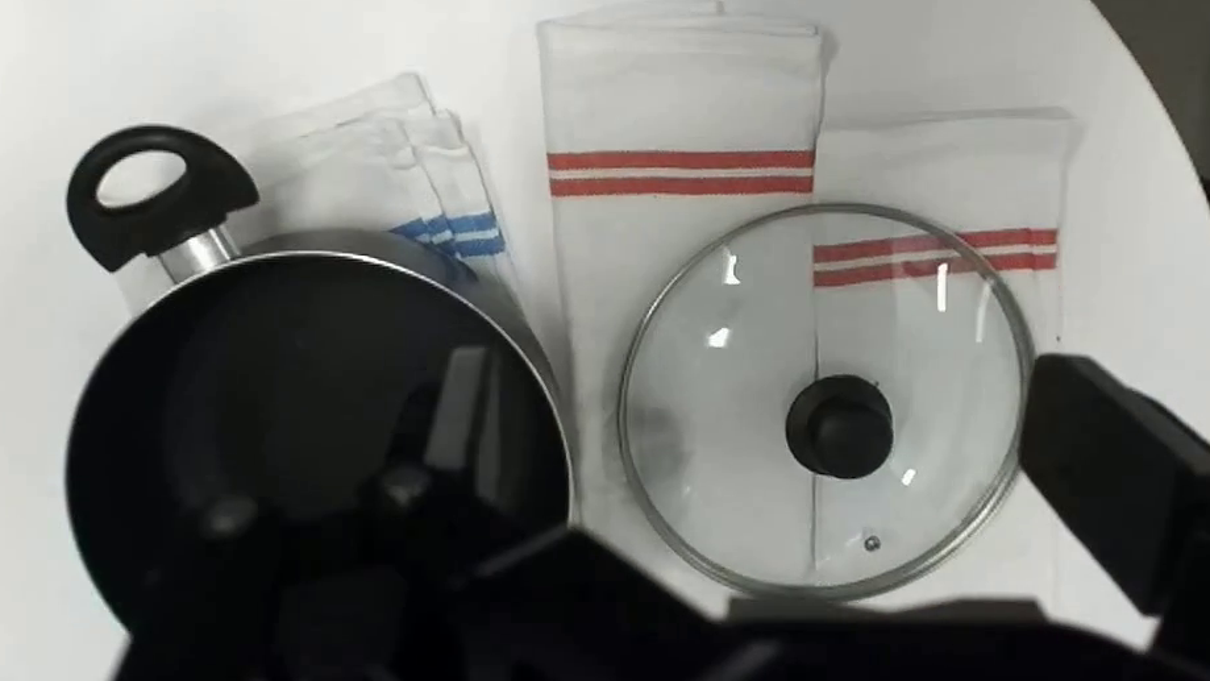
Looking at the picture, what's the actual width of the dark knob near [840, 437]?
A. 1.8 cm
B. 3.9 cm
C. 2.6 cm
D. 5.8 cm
D. 5.8 cm
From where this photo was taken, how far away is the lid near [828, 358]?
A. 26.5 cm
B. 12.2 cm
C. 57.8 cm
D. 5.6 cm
C. 57.8 cm
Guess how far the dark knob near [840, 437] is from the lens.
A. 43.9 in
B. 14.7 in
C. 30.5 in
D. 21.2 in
D. 21.2 in
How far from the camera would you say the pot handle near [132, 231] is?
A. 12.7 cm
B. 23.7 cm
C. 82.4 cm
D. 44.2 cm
D. 44.2 cm
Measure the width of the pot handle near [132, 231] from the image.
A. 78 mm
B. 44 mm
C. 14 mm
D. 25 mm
A. 78 mm
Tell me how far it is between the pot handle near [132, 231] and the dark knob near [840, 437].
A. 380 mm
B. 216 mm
A. 380 mm
